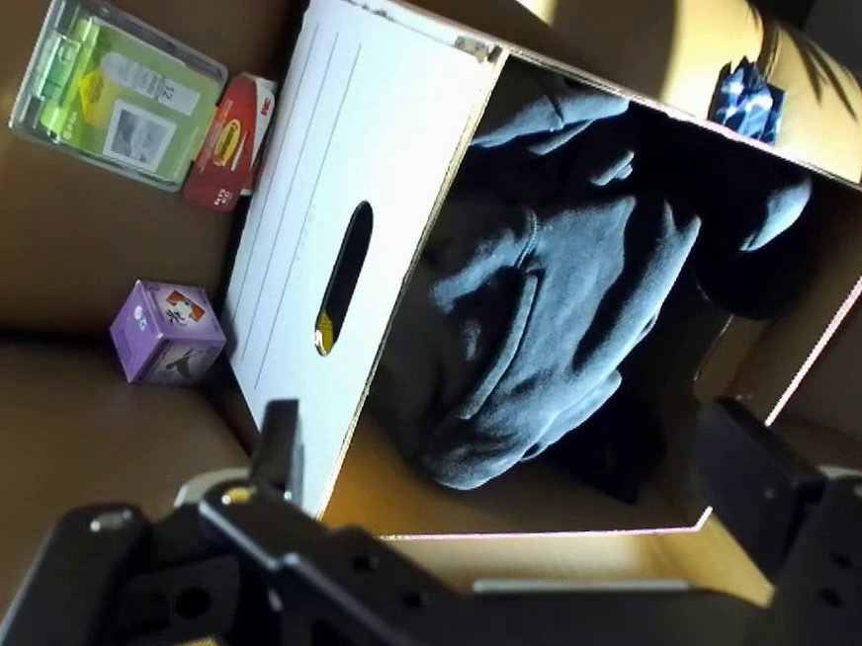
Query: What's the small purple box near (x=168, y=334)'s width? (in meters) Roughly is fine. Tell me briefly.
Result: 0.09 m wide.
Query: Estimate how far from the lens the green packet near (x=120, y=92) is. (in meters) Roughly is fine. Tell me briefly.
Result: I'd say 0.47 m.
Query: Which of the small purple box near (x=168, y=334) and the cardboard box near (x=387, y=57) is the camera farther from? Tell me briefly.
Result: the small purple box
